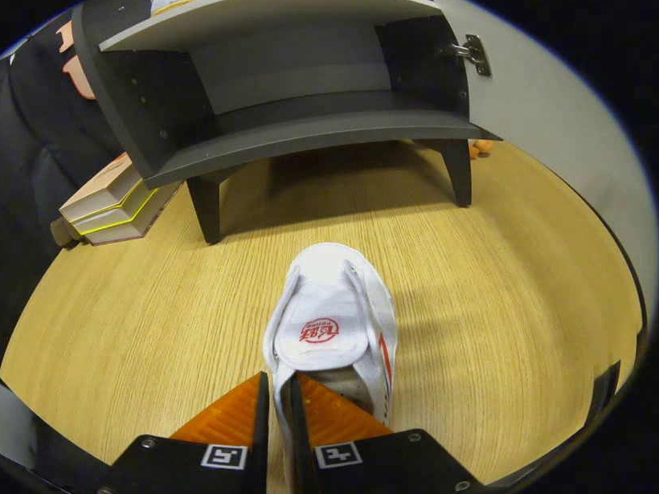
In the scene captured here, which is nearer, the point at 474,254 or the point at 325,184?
the point at 474,254

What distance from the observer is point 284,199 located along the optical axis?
0.356 m

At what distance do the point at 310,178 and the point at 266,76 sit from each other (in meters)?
0.240

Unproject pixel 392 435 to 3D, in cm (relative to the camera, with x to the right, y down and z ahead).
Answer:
(2.7, 7.2, 6.6)

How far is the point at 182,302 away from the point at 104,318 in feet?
0.425

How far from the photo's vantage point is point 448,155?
27.1cm

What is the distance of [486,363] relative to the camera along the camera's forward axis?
0.514 ft

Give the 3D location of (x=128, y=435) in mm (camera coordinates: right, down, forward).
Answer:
(-163, 189, 117)

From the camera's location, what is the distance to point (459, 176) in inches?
11.02

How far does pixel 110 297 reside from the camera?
0.254m

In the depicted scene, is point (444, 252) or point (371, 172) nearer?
point (444, 252)

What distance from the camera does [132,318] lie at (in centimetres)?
22.4

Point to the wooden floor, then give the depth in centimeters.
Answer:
(138, 332), 20.9 centimeters

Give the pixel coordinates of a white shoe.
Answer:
[333, 332]

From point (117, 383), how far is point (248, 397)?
7.48 inches

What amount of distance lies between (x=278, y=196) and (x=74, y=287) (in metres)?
0.391

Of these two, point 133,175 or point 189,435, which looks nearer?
point 189,435

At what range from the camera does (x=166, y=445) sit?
4.8 cm

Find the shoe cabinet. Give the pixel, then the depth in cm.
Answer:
(283, 91), 39.3 cm

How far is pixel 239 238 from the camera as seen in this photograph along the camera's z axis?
304 mm
